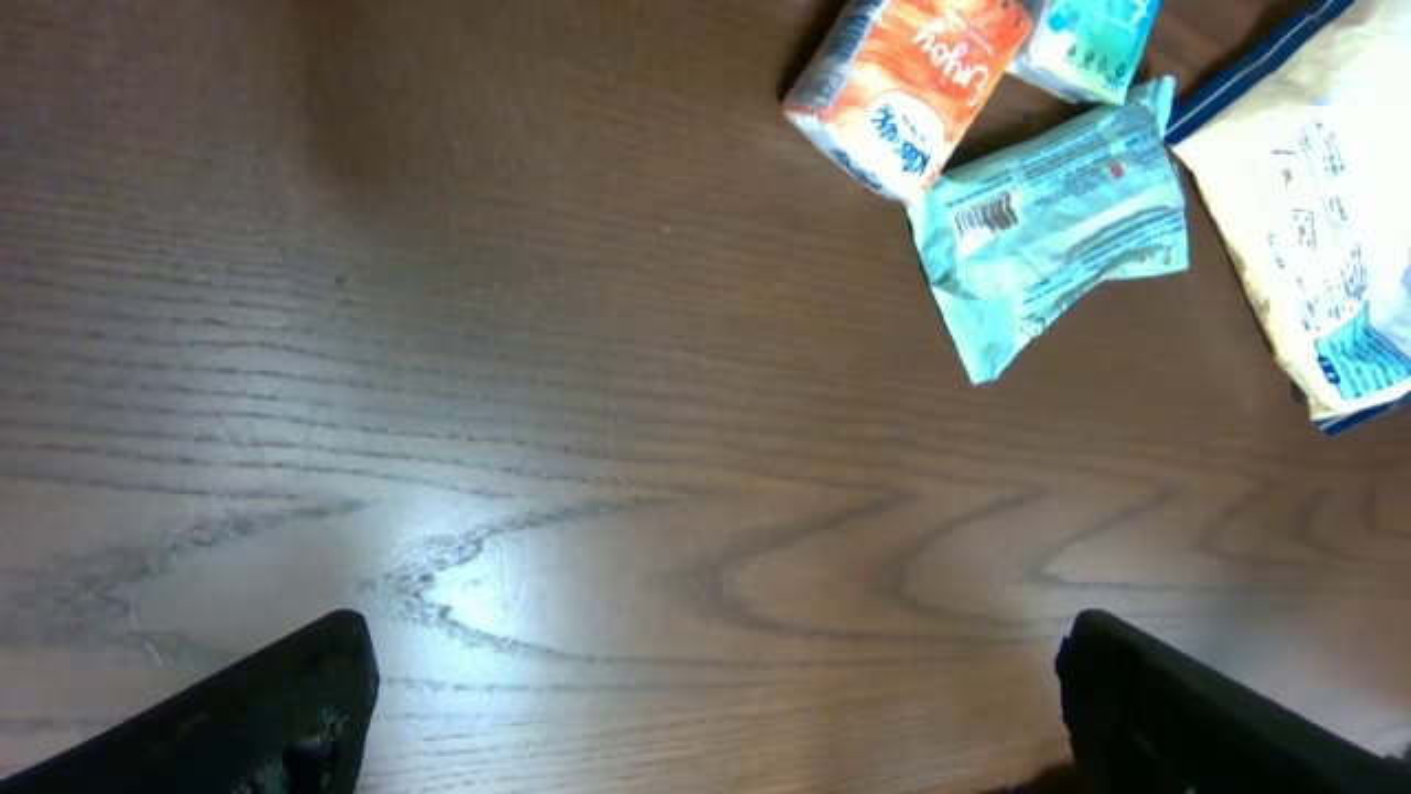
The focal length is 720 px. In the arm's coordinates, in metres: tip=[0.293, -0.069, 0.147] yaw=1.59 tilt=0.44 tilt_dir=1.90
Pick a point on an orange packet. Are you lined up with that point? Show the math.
Orange packet: at (894, 87)
Where the gripper would land: (510, 358)
Error right in the picture: about 0.116 m
Error up in the picture: about 0.084 m
Picture right, in the arm's axes = (cos(yaw), sin(yaw)) = (cos(1.59), sin(1.59)) = (-0.019, 1.000)
Picture up, in the arm's axes = (-sin(yaw), cos(yaw)) = (-1.000, -0.019)
Move = error right * picture right + error up * picture up = 0.116 * (-0.019, 1.000) + 0.084 * (-1.000, -0.019) = (-0.086, 0.114) m
Goal = tip + move = (0.293, -0.069) + (-0.086, 0.114) = (0.207, 0.045) m
Distance to move = sqrt((-0.086)^2 + 0.114^2) = 0.143 m
Lined up (within 0.02 m)? 0.143 >= 0.02, so no
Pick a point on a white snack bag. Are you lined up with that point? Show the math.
White snack bag: at (1295, 155)
Where the gripper would land: (510, 358)
Error right in the picture: about 0.345 m
Error up in the picture: about 0.066 m
Picture right, in the arm's axes = (cos(yaw), sin(yaw)) = (cos(1.59), sin(1.59)) = (-0.019, 1.000)
Picture up, in the arm's axes = (-sin(yaw), cos(yaw)) = (-1.000, -0.019)
Move = error right * picture right + error up * picture up = 0.345 * (-0.019, 1.000) + 0.066 * (-1.000, -0.019) = (-0.073, 0.344) m
Goal = tip + move = (0.293, -0.069) + (-0.073, 0.344) = (0.220, 0.275) m
Distance to move = sqrt((-0.073)^2 + 0.344^2) = 0.352 m
Lined up (within 0.02 m)? 0.352 >= 0.02, so no
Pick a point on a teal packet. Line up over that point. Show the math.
Teal packet: at (1050, 219)
Where the gripper would land: (510, 358)
Error right in the picture: about 0.191 m
Error up in the picture: about 0.042 m
Picture right, in the arm's axes = (cos(yaw), sin(yaw)) = (cos(1.59), sin(1.59)) = (-0.019, 1.000)
Picture up, in the arm's axes = (-sin(yaw), cos(yaw)) = (-1.000, -0.019)
Move = error right * picture right + error up * picture up = 0.191 * (-0.019, 1.000) + 0.042 * (-1.000, -0.019) = (-0.046, 0.190) m
Goal = tip + move = (0.293, -0.069) + (-0.046, 0.190) = (0.247, 0.121) m
Distance to move = sqrt((-0.046)^2 + 0.190^2) = 0.195 m
Lined up before moving (within 0.02 m)? 0.195 >= 0.02, so no
